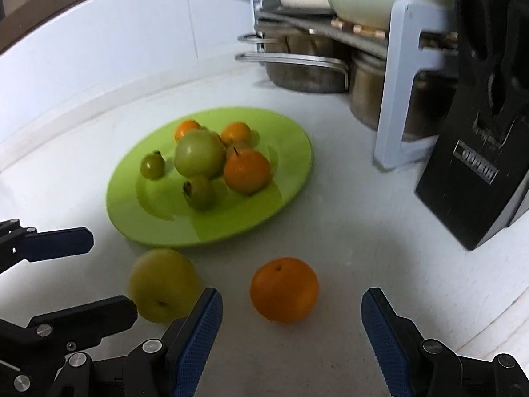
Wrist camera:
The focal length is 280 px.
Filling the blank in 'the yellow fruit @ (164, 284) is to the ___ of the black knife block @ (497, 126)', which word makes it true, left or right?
left
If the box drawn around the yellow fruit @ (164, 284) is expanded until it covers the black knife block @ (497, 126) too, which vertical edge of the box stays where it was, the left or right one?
left
